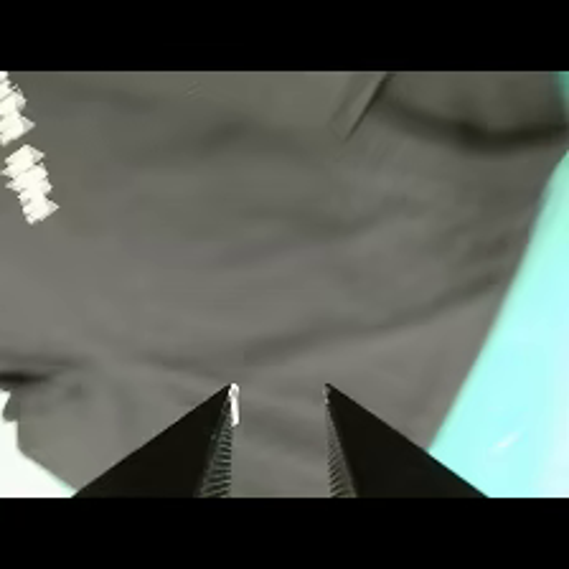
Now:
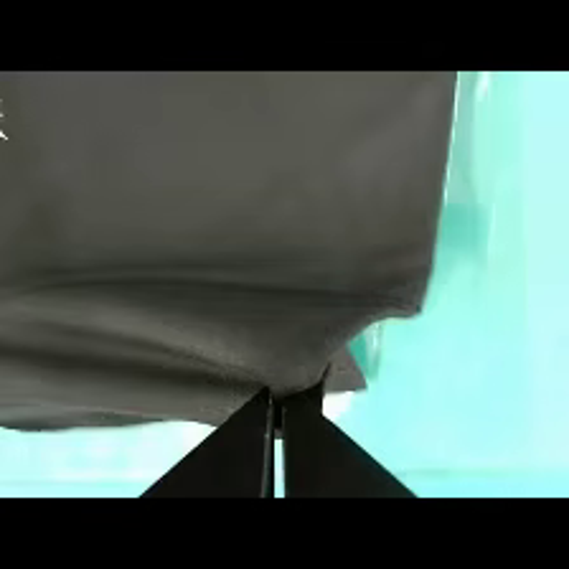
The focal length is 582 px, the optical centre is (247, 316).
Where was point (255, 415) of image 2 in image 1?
on the gripper
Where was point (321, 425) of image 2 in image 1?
on the gripper
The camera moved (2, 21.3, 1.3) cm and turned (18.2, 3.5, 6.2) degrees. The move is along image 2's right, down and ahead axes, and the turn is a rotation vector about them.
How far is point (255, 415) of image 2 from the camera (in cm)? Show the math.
Same point in image 1: it moves with the camera, so can't triangulate
Estimated depth: about 14.3 cm
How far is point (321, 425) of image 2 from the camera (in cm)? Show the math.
Same point in image 1: it moves with the camera, so can't triangulate
Estimated depth: about 13.5 cm
